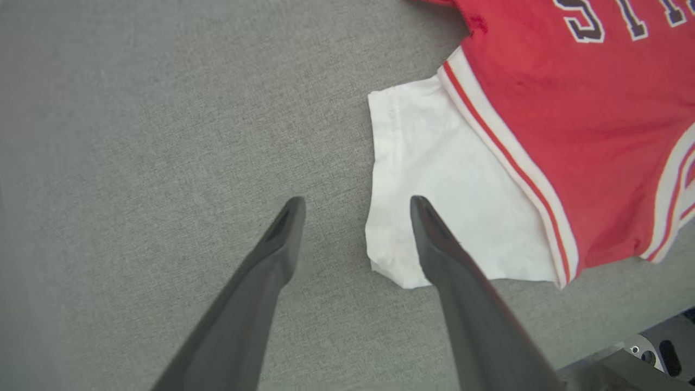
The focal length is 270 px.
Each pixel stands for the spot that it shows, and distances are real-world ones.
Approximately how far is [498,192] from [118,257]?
0.269 metres

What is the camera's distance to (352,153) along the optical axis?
175mm

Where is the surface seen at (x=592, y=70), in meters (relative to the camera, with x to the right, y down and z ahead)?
(0.153, -0.072, 0.158)

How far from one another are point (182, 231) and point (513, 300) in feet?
0.763

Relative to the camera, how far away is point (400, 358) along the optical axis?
181 mm

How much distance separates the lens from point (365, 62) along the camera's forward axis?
175 mm

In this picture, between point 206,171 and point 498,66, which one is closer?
point 498,66

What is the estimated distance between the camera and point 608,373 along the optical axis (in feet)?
0.559

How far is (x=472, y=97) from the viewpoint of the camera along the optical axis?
0.160 meters

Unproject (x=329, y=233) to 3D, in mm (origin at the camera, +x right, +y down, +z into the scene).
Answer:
(-11, 31, 177)

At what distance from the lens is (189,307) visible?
0.599 feet

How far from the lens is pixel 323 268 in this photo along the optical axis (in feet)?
0.583

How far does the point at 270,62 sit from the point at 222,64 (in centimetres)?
3.5

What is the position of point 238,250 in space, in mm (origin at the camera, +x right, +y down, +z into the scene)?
(-74, 44, 180)

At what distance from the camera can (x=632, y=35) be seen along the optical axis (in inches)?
6.31

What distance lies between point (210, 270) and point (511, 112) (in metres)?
0.222

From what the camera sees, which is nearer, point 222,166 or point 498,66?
point 498,66

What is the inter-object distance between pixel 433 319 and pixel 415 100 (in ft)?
0.479

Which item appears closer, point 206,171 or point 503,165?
point 503,165

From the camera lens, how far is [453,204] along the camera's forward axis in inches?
6.69

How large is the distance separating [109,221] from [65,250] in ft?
0.163
